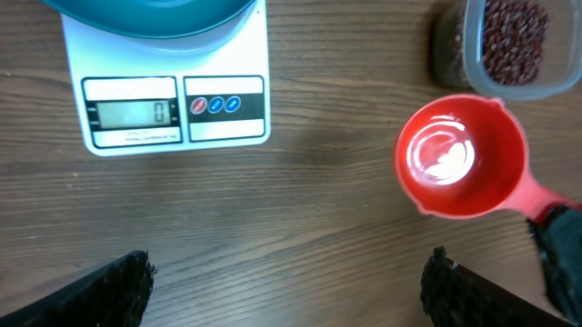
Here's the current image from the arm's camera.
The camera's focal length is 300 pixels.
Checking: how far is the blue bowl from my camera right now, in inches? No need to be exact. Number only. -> 8
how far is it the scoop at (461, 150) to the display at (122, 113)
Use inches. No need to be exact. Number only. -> 10
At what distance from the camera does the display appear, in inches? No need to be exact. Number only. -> 9
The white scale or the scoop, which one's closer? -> scoop
